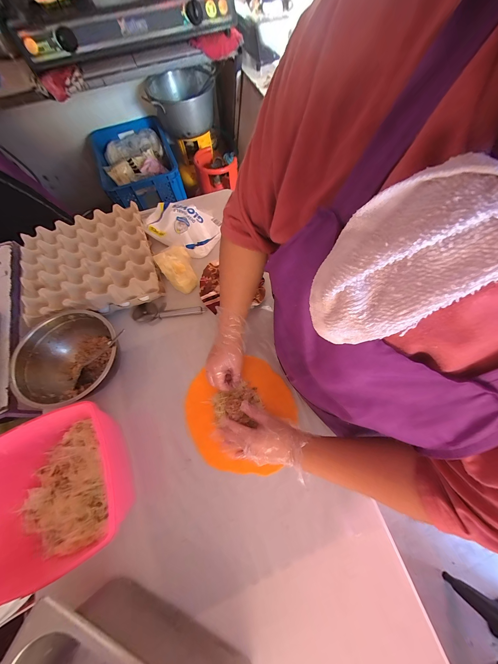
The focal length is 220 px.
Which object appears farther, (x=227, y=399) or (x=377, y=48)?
(x=227, y=399)

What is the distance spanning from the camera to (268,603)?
0.354 meters

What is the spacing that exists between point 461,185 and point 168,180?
49.46 inches

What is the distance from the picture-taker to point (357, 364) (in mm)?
174

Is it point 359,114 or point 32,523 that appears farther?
point 32,523

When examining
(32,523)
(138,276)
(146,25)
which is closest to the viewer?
(32,523)

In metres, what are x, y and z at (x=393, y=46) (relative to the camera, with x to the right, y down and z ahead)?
(0.088, -0.174, 0.135)

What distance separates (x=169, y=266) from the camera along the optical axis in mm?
548

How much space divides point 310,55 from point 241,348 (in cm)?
36.1

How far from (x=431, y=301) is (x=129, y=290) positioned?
1.804 feet

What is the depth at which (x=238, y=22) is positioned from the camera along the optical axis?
810 mm

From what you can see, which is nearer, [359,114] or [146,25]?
[359,114]

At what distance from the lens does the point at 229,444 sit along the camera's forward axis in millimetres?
422

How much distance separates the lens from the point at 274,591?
1.183ft

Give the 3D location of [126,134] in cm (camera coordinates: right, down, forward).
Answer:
(-68.1, -109.8, 123.6)

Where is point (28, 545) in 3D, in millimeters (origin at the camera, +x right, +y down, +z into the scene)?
(-352, 341, 356)

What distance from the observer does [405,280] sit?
0.114m

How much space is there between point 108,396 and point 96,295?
0.729 feet

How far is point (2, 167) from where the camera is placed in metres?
0.763

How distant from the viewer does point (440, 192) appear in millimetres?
99

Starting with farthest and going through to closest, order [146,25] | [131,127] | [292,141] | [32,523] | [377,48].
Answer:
[131,127]
[146,25]
[32,523]
[292,141]
[377,48]

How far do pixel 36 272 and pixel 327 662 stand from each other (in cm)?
90.3

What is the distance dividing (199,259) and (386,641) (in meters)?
0.792
